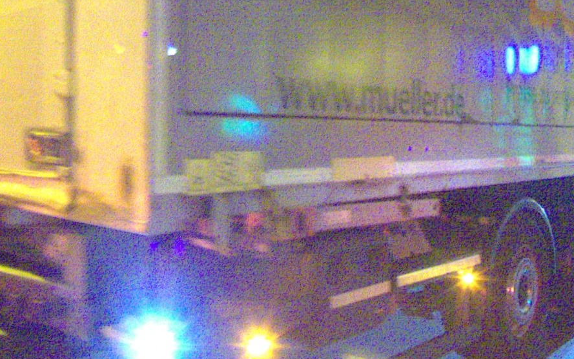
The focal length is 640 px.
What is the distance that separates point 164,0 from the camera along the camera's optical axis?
6.72ft

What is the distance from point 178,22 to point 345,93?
826 millimetres

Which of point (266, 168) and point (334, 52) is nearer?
point (266, 168)

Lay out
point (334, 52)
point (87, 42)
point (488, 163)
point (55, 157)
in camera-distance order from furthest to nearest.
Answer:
point (488, 163) → point (334, 52) → point (55, 157) → point (87, 42)

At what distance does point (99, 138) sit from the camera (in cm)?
205

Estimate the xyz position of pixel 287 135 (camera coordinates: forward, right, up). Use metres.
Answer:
(2.47, 0.00, 0.16)

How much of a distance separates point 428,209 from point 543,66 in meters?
1.30

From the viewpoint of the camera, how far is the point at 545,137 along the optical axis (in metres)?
4.82

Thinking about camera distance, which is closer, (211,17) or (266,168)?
(211,17)

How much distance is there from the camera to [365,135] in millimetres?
2917

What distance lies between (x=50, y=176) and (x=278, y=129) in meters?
0.87

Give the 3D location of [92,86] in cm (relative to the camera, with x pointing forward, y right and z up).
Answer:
(206, -64, 30)

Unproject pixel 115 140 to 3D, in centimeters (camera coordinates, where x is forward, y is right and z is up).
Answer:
(201, -55, 12)

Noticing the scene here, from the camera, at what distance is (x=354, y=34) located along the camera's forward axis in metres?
2.80

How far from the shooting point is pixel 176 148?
200cm

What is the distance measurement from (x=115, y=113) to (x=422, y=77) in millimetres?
1725

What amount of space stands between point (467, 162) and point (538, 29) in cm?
133

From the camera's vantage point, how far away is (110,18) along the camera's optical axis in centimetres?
199

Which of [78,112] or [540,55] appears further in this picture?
[540,55]

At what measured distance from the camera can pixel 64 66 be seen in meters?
2.13

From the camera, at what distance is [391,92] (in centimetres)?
301

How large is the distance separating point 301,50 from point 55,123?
0.99m

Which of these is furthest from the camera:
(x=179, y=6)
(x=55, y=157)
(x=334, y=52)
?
(x=334, y=52)
